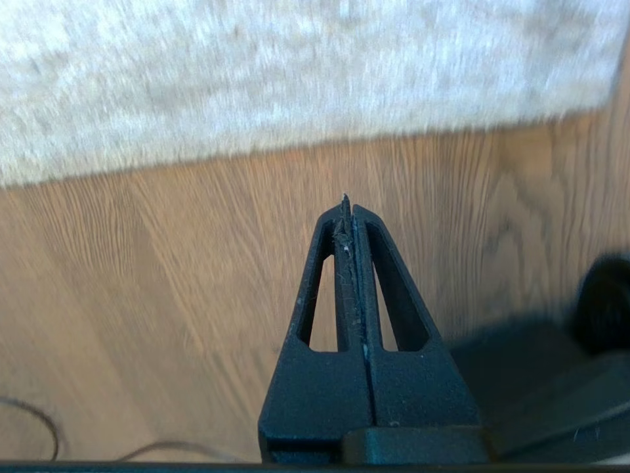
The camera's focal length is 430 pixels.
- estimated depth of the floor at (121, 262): 525 millimeters
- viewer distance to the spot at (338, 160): 446 millimeters
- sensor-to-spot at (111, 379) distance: 637 millimeters
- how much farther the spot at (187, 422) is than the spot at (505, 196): 215 millimeters
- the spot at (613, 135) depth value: 430 millimeters
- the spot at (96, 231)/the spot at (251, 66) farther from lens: the spot at (96, 231)
